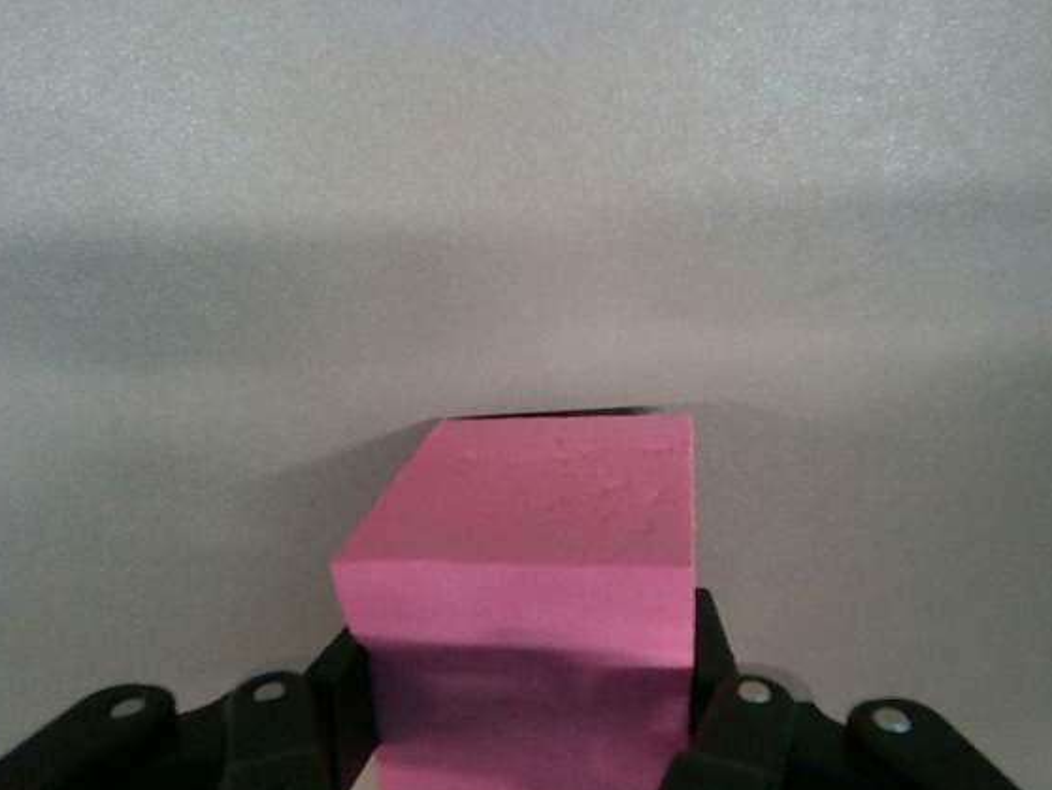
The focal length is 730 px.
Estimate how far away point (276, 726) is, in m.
0.102
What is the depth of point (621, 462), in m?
0.143
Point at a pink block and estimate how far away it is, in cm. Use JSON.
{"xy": [517, 577], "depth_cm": 11.3}
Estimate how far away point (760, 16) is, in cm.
15.7
